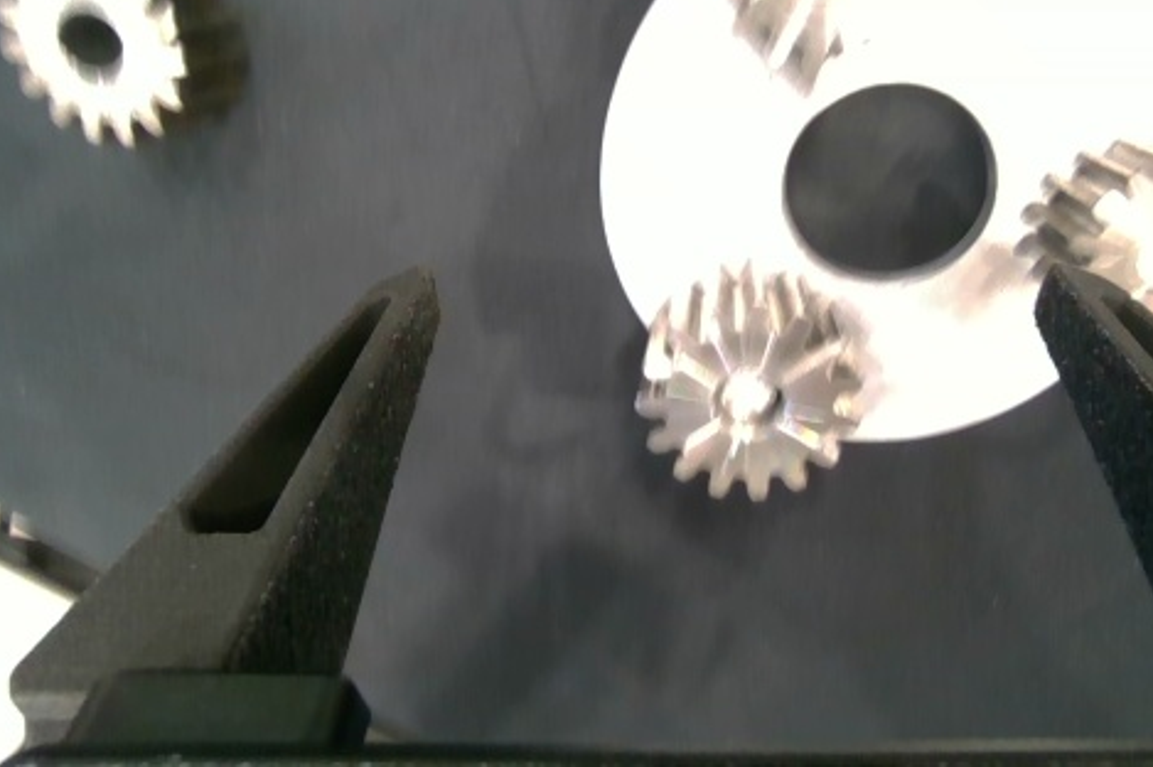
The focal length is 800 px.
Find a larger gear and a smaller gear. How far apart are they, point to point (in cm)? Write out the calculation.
Larger gear: at (746, 384), depth ≈ 17.7 cm
Smaller gear: at (94, 33), depth ≈ 19.2 cm
Difference in the image plane ≈ 17.8 cm
Depth difference = 19.2 − 17.7 = 1.5 cm
Straight-line distance = √(difference in the image plane² + depth difference²) = √(17.8² + 1.5²) = 17.9 cm
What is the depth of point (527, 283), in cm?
21.4
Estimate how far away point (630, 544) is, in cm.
24.6
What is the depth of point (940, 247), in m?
0.200
